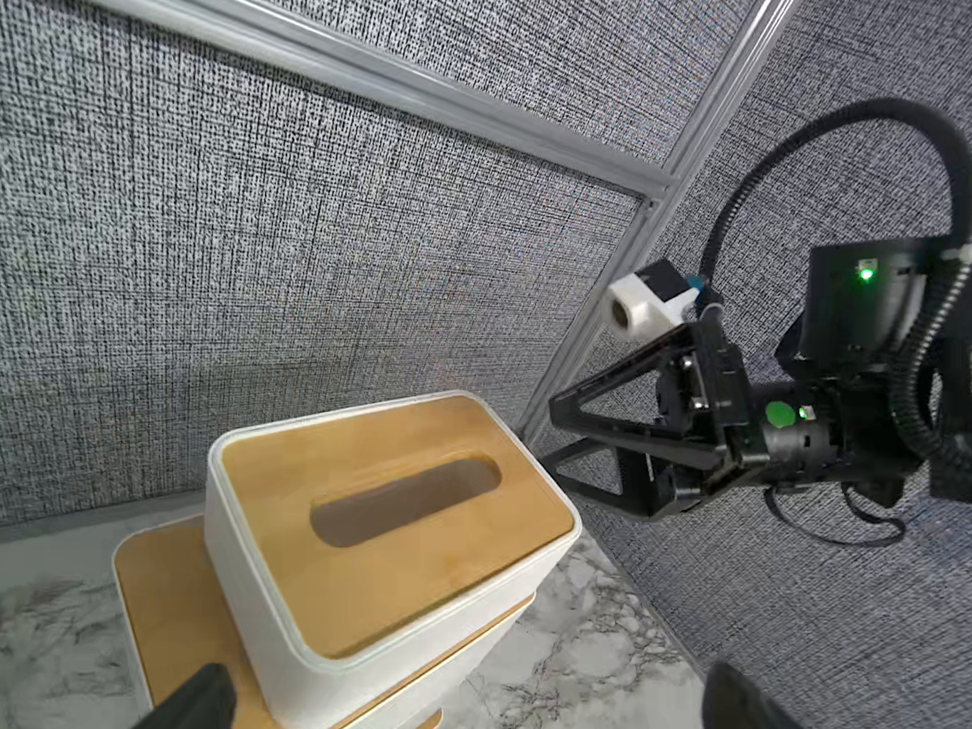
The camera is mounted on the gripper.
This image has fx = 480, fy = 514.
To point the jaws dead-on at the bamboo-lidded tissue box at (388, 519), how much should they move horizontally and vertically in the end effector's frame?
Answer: left by 33 millimeters; down by 57 millimeters
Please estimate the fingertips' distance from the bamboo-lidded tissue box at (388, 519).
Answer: ~139 millimeters
